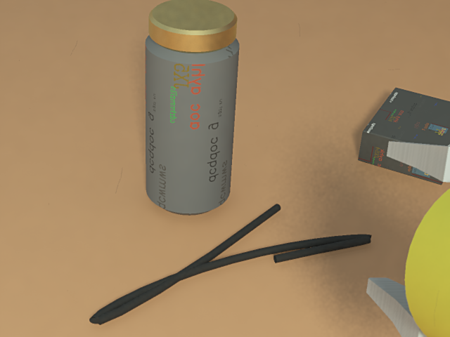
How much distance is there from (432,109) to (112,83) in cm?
27.6

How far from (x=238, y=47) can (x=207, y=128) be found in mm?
55

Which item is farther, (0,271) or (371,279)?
(0,271)

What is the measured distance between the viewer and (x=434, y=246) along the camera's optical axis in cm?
24.9

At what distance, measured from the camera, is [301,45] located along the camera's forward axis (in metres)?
0.808

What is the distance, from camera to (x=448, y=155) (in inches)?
10.60

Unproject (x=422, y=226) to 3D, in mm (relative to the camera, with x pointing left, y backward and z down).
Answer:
(-62, -257, 18)

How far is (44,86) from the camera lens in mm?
711

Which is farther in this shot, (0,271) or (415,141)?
(415,141)

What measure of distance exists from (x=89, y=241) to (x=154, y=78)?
0.116 metres

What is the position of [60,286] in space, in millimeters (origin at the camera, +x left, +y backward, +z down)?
(101, -498, 72)

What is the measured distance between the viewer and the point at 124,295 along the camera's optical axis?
487mm

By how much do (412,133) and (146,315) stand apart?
261 millimetres

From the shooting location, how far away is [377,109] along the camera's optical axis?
0.707 metres

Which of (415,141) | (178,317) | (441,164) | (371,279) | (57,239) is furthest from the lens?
(415,141)

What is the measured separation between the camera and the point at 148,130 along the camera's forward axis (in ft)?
1.775

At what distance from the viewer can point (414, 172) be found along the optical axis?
0.616 meters
